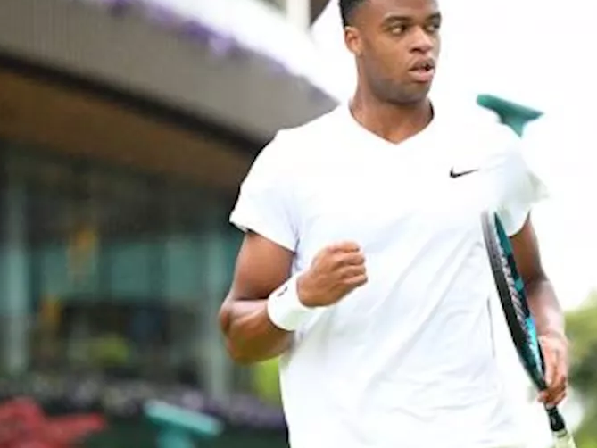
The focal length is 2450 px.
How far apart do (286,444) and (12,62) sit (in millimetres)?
12179

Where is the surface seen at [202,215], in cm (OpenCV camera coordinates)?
(-155, -14, 3936)

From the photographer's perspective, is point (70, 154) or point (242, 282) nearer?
point (242, 282)

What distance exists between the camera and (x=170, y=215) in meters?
38.5

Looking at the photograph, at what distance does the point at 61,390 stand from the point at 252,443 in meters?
5.85

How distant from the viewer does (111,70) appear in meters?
29.9

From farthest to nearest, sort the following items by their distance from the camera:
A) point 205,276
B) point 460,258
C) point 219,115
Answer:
1. point 205,276
2. point 219,115
3. point 460,258

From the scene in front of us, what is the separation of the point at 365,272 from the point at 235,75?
27.6 metres

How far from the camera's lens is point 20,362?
3323 cm

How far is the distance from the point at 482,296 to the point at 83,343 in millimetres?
29491

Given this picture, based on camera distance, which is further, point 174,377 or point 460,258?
point 174,377

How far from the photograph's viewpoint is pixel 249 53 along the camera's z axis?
3280cm

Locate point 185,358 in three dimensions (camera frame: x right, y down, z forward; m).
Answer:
(-1.77, 2.09, 38.18)

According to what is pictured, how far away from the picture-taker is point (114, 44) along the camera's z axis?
97.8 ft

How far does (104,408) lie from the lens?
33020 mm

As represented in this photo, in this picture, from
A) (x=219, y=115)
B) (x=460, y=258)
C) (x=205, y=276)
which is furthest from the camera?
(x=205, y=276)

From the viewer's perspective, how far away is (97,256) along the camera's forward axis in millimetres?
36416

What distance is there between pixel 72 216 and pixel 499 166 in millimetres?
30318

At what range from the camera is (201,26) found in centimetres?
3134

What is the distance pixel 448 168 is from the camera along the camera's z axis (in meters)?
5.61

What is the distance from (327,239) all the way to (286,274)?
0.18m

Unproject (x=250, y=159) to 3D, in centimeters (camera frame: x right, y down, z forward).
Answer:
(-72, -97, 3668)

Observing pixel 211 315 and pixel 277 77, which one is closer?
pixel 277 77
